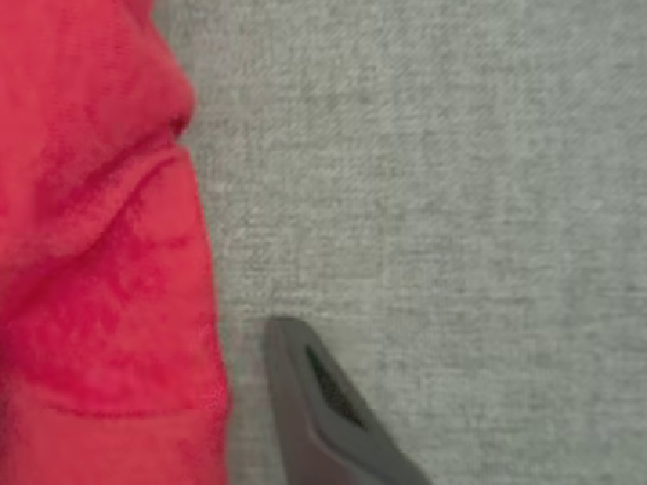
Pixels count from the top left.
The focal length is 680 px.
Q: Of the spot at (220, 466) and the spot at (307, 46), which sits deeper in the scene?
1. the spot at (307, 46) 2. the spot at (220, 466)
A: 1
Q: Depth reading at the spot at (232, 464)?
1. 29.9 centimeters 2. 5.4 centimeters 3. 17.0 centimeters 4. 9.6 centimeters
A: 4
Q: The spot at (405, 46): more than 30 centimeters from the lens or not?
1. No 2. Yes
A: 1
Q: If I'm looking through this camera, how far away is the spot at (202, 7)?
1. 6.6 centimeters 2. 11.5 centimeters
A: 2
Q: Is the separation between the spot at (349, 321) and the camera under 20 centimeters?
1. No 2. Yes
A: 2
Q: Distance of the spot at (375, 39) relative to the spot at (232, 464)?
1. 11.9 centimeters 2. 4.2 centimeters 3. 7.0 centimeters 4. 20.1 centimeters
A: 3
